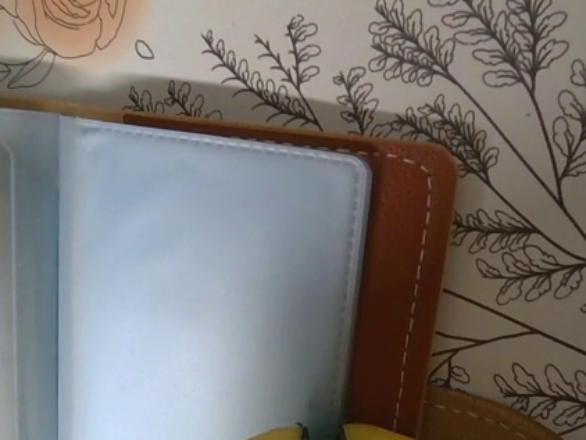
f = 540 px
### Give me the range from the camera to the spot at pixel <24, 224>.
[a] 5.1 cm
[b] 10.4 cm
[c] 14.9 cm
[d] 7.3 cm
[b] 10.4 cm

### Compare the spot at pixel <145, 357> with the spot at pixel <553, 45>: which one is closer to the camera?
[a] the spot at pixel <553, 45>
[b] the spot at pixel <145, 357>
[a] the spot at pixel <553, 45>

### distance camera the spot at pixel <318, 312>
[a] 8.8 cm
[b] 18.2 cm
[a] 8.8 cm

### What's the length of the vector from the spot at pixel <24, 224> to the spot at pixel <318, 312>?
[a] 12.3 cm
[b] 5.9 cm
[b] 5.9 cm

